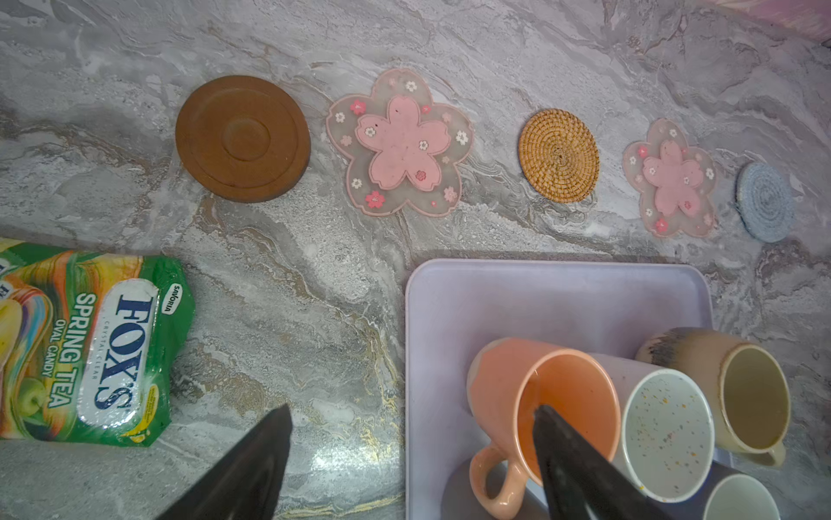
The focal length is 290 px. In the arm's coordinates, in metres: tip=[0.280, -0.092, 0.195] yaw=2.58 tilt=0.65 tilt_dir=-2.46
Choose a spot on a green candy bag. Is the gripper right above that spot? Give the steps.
Green candy bag: at (96, 315)
Going straight down, the gripper lands at: (365, 343)
Gap right in the image ≈ -0.194 m
Gap up in the image ≈ 0.028 m
Image right, in the arm's axes = (cos(yaw), sin(yaw)) = (cos(2.58), sin(2.58)) = (-0.846, 0.533)
Image up, in the arm's axes = (-sin(yaw), cos(yaw)) = (-0.533, -0.846)
Move = gap right · image right + gap up · image up = -0.194 · (-0.846, 0.533) + 0.028 · (-0.533, -0.846) = (0.149, -0.127) m
Target = tip + move = (0.280, -0.092) + (0.149, -0.127) = (0.429, -0.219) m
Distance to move = √(0.149² + (-0.127)²) = 0.196 m
Lined up (within 0.02 m)? 0.196 ≥ 0.02, so no
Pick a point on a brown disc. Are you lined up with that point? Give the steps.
Brown disc: at (243, 145)
Going straight down, the gripper lands at: (365, 343)
Gap right in the image ≈ -0.112 m
Gap up in the image ≈ 0.167 m
Image right, in the arm's axes = (cos(yaw), sin(yaw)) = (cos(2.58), sin(2.58)) = (-0.846, 0.533)
Image up, in the arm's axes = (-sin(yaw), cos(yaw)) = (-0.533, -0.846)
Move = gap right · image right + gap up · image up = -0.112 · (-0.846, 0.533) + 0.167 · (-0.533, -0.846) = (0.006, -0.201) m
Target = tip + move = (0.280, -0.092) + (0.006, -0.201) = (0.286, -0.293) m
Distance to move = √(0.006² + (-0.201)²) = 0.201 m
Lined up (within 0.02 m)? 0.201 ≥ 0.02, so no
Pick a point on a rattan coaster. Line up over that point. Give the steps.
Rattan coaster: at (558, 148)
Going straight down, the gripper lands at: (365, 343)
Gap right in the image ≈ 0.222 m
Gap up in the image ≈ 0.201 m
Image right, in the arm's axes = (cos(yaw), sin(yaw)) = (cos(2.58), sin(2.58)) = (-0.846, 0.533)
Image up, in the arm's axes = (-sin(yaw), cos(yaw)) = (-0.533, -0.846)
Move = gap right · image right + gap up · image up = 0.222 · (-0.846, 0.533) + 0.201 · (-0.533, -0.846) = (-0.295, -0.052) m
Target = tip + move = (0.280, -0.092) + (-0.295, -0.052) = (-0.015, -0.144) m
Distance to move = √((-0.295)² + (-0.052)²) = 0.300 m
Lined up before moving (within 0.02 m)? 0.300 ≥ 0.02, so no
